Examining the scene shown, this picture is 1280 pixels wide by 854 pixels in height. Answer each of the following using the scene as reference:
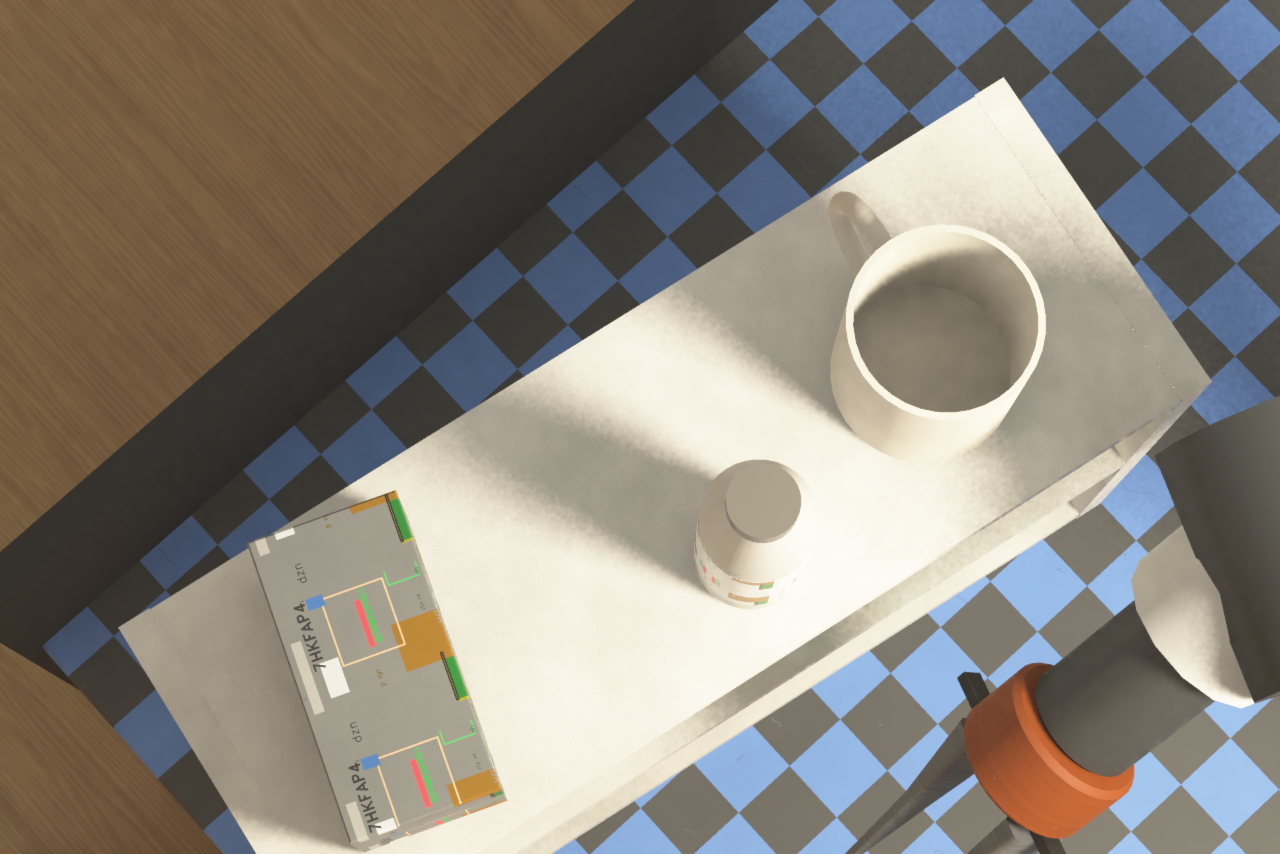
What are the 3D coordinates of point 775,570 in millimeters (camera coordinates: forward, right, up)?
(1277, 55, -58)

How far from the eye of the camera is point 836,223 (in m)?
1.36

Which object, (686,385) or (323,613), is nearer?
(323,613)

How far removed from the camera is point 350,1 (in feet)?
8.16

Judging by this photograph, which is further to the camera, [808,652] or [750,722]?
[750,722]

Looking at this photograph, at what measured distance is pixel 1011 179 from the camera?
4.645ft

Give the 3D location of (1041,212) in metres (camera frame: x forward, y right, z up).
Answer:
(1.413, 0.181, 0.097)

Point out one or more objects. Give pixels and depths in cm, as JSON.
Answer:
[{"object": "box", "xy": [376, 672], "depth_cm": 130.1}]

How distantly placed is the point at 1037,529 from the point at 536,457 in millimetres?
417

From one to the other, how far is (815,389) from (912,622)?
0.35 metres

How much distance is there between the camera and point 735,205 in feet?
5.78

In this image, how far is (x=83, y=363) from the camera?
2.43 metres

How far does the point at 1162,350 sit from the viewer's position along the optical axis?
1401mm

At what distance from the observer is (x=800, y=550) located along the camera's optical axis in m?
1.28

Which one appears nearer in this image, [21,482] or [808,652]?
[808,652]

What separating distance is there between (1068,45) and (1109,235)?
39.3cm

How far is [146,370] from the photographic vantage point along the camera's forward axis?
2431 millimetres

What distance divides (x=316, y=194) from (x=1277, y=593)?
1337 millimetres
